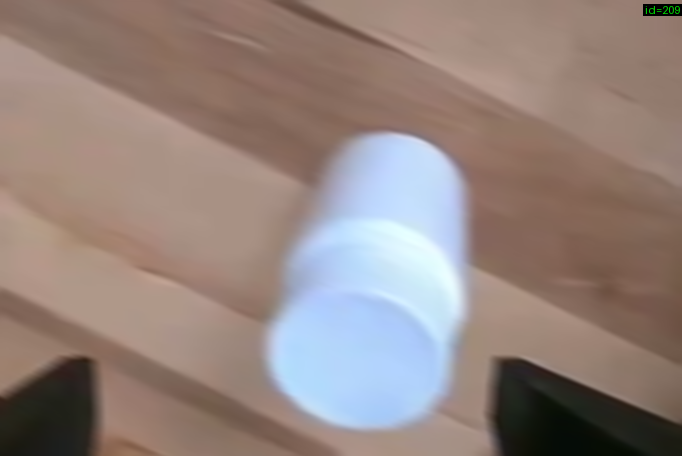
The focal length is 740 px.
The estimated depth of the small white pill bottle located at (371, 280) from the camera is 14 centimetres.
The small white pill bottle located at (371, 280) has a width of 4 centimetres.
